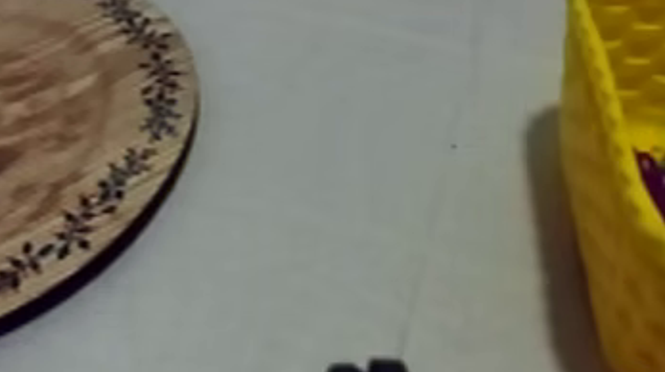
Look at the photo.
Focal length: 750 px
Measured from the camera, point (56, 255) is 12 inches away.
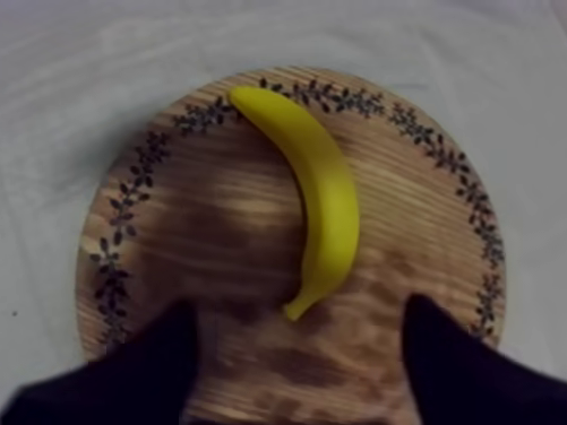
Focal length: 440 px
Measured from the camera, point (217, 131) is 11 inches away.
